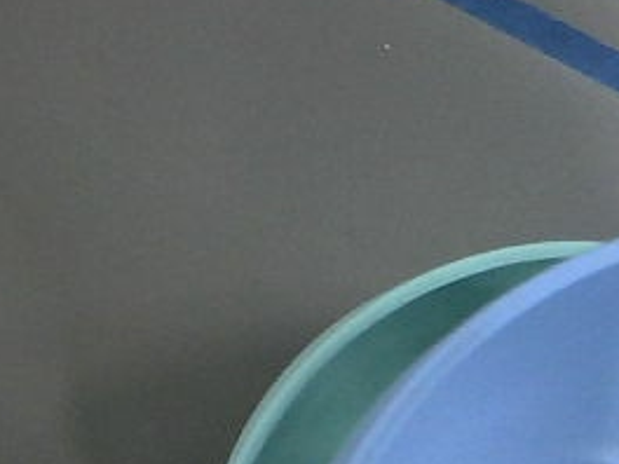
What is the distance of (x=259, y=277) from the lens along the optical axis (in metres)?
0.273

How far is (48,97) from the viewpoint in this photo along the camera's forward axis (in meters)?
0.259

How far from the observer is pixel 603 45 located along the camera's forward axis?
0.293 meters

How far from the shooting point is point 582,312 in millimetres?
193

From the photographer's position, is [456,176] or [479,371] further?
[456,176]

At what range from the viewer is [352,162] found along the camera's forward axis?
0.278m

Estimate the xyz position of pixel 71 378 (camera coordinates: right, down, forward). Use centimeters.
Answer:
(-5.8, 3.6, 26.3)

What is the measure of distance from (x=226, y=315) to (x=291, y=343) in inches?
0.71

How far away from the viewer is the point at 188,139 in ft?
0.879

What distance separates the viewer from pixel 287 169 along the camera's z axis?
0.899 ft

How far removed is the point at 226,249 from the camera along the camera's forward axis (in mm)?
271

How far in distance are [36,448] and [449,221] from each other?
11.7 centimetres

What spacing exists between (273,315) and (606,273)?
0.343ft

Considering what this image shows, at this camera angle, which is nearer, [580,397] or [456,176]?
[580,397]

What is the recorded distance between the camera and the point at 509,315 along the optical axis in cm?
18.5

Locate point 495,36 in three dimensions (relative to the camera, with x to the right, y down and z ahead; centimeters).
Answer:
(4.8, -5.1, 28.6)

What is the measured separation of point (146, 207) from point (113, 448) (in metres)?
0.059

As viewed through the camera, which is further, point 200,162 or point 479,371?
point 200,162

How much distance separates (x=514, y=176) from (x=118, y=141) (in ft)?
0.336

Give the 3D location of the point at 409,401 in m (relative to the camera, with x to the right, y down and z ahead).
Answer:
(0.016, 0.028, 0.186)

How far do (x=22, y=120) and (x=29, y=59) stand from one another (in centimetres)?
1.5
